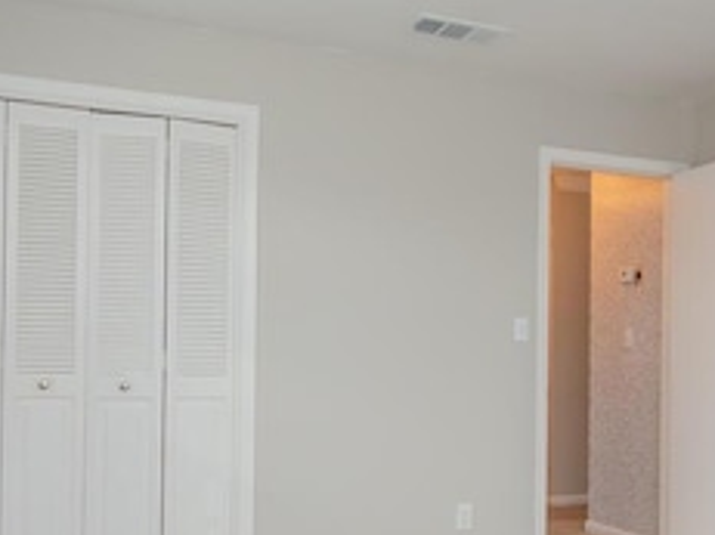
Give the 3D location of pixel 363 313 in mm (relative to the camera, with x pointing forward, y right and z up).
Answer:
(3843, 32, -228)

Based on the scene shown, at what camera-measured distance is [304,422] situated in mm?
3706

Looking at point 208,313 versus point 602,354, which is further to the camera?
point 602,354

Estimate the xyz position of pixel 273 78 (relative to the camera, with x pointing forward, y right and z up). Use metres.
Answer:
(3.81, -0.36, 0.81)

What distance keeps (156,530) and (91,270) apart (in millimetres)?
1124

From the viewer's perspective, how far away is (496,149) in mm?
4150

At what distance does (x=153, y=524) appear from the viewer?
11.5 feet

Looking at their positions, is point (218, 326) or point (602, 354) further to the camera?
point (602, 354)

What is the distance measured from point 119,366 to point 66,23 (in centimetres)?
141

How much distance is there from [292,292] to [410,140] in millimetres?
917

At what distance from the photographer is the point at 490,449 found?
13.1 ft

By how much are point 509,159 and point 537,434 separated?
1.36m

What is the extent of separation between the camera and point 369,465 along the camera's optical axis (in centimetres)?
378

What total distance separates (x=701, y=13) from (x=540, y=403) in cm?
187

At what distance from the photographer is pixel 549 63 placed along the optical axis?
401 cm

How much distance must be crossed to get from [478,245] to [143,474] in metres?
1.86

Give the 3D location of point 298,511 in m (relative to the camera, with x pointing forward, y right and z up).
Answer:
(3.65, -0.26, -1.09)

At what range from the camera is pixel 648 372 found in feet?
16.0

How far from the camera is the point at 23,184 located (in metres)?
3.46

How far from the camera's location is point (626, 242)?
5.15 m
